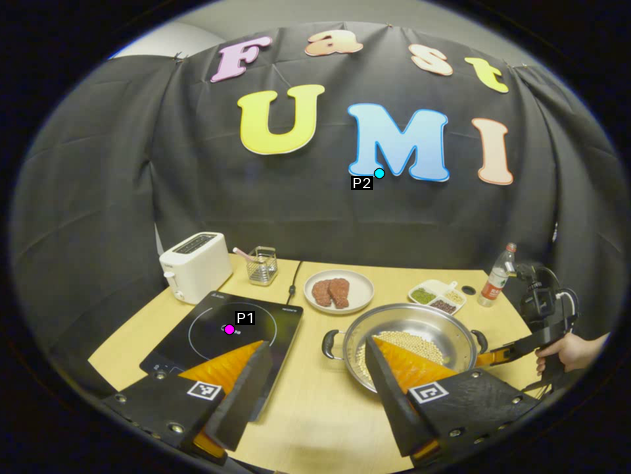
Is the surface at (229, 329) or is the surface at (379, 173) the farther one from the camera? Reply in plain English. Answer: That's the surface at (379, 173).
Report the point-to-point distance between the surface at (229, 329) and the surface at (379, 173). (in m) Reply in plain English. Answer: They're about 0.717 meters apart.
